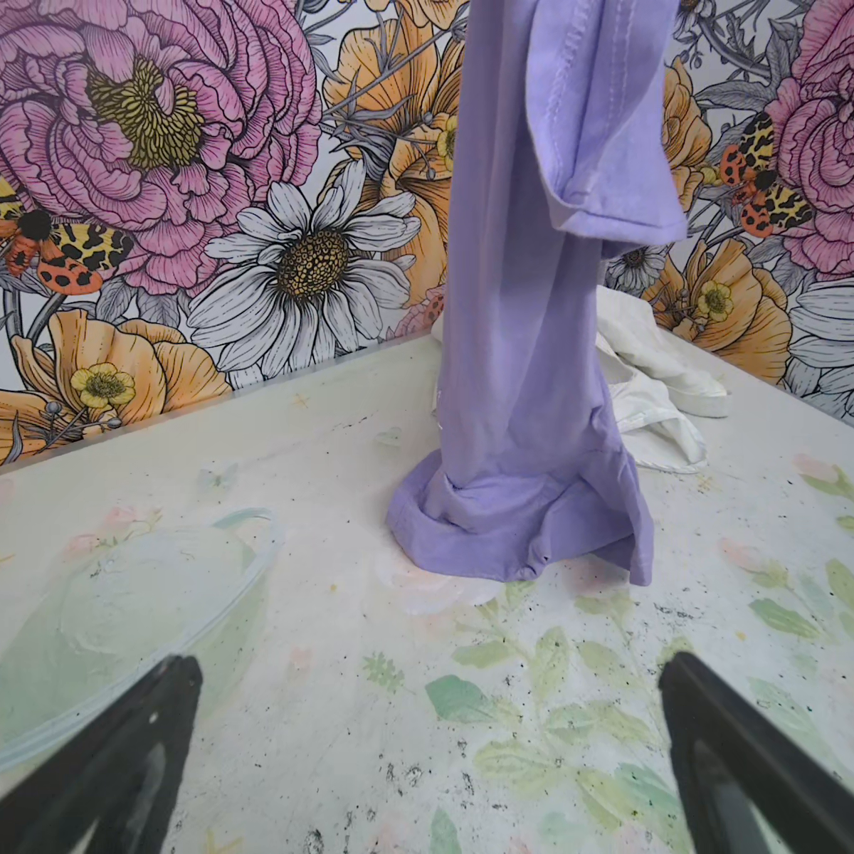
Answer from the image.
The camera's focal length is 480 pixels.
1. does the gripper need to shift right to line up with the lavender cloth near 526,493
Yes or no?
yes
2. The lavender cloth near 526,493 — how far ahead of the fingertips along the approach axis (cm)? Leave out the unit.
28.9
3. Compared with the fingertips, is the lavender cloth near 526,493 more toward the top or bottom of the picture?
top
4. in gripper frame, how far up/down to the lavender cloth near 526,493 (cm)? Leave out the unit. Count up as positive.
-16.3
